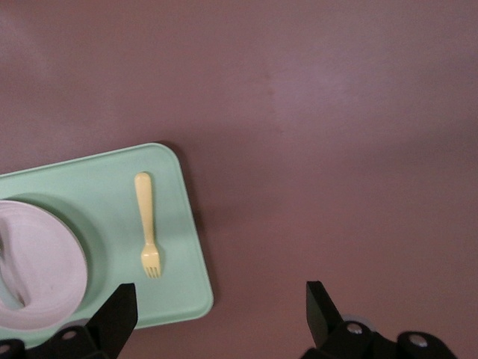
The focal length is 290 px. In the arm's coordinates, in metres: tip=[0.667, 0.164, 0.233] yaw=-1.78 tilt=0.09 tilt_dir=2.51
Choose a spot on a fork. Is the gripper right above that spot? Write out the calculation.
Fork: pixel (150, 254)
Spot straight below the gripper: (237, 189)
Offset right in the image ≈ -0.126 m
Offset up in the image ≈ -0.092 m
Image right, in the arm's axes = (cos(yaw), sin(yaw)) = (cos(-1.78), sin(-1.78)) = (-0.208, -0.978)
Image up, in the arm's axes = (-sin(yaw), cos(yaw)) = (0.978, -0.208)
Move = offset right · image right + offset up · image up = -0.126 · (-0.208, -0.978) + (-0.092) · (0.978, -0.208) = (-0.064, 0.142) m
New position = tip + move = (0.667, 0.164) + (-0.064, 0.142) = (0.603, 0.306) m
Length of the move = √((-0.064)² + 0.142²) = 0.156 m
Lined up (within 0.02 m)? 0.156 ≥ 0.02, so no
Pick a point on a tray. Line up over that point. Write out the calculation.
Tray: pixel (88, 192)
Spot straight below the gripper: (237, 189)
Offset right in the image ≈ -0.205 m
Offset up in the image ≈ -0.001 m
Image right, in the arm's axes = (cos(yaw), sin(yaw)) = (cos(-1.78), sin(-1.78)) = (-0.208, -0.978)
Image up, in the arm's axes = (-sin(yaw), cos(yaw)) = (0.978, -0.208)
Move = offset right · image right + offset up · image up = -0.205 · (-0.208, -0.978) + (-0.001) · (0.978, -0.208) = (0.042, 0.201) m
New position = tip + move = (0.667, 0.164) + (0.042, 0.201) = (0.709, 0.365) m
Length of the move = √(0.042² + 0.201²) = 0.205 m
Already lined up (within 0.02 m)? 0.205 ≥ 0.02, so no
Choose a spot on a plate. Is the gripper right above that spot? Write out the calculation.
Plate: pixel (43, 271)
Spot straight below the gripper: (237, 189)
Offset right in the image ≈ -0.285 m
Offset up in the image ≈ -0.117 m
Image right, in the arm's axes = (cos(yaw), sin(yaw)) = (cos(-1.78), sin(-1.78)) = (-0.208, -0.978)
Image up, in the arm's axes = (-sin(yaw), cos(yaw)) = (0.978, -0.208)
Move = offset right · image right + offset up · image up = -0.285 · (-0.208, -0.978) + (-0.117) · (0.978, -0.208) = (-0.055, 0.303) m
New position = tip + move = (0.667, 0.164) + (-0.055, 0.303) = (0.612, 0.467) m
Length of the move = √((-0.055)² + 0.303²) = 0.308 m
Lined up (within 0.02 m)? 0.308 ≥ 0.02, so no
